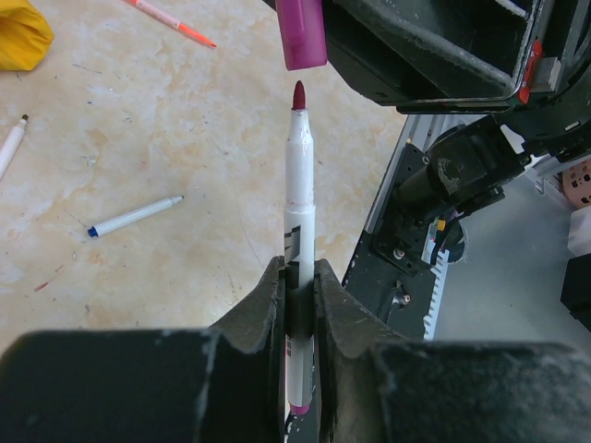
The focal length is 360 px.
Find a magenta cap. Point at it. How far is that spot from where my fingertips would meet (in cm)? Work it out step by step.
Where the fingertips would meet: pixel (302, 268), depth ≈ 14.9 cm
Magenta cap: pixel (302, 37), depth ≈ 8.4 cm
Ahead = object depth - fingertip depth = 8.4 - 14.9 = -6.5 cm
Right of the fingertips ≈ 0.0 cm
Down from the fingertips ≈ -6.2 cm
Total distance = sqrt(ahead^2 + right^2 + down^2) = sqrt((-6.5)^2 + 0.0^2 + (-6.2)^2) = 9.0 cm
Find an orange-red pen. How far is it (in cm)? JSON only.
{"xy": [163, 16], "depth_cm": 40.3}
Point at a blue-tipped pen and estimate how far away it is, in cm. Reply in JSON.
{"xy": [134, 215], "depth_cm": 30.9}
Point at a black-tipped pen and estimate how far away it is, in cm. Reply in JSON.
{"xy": [8, 147], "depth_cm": 28.0}
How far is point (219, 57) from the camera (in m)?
0.43
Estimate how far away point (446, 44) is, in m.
0.10
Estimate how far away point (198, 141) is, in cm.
37.2
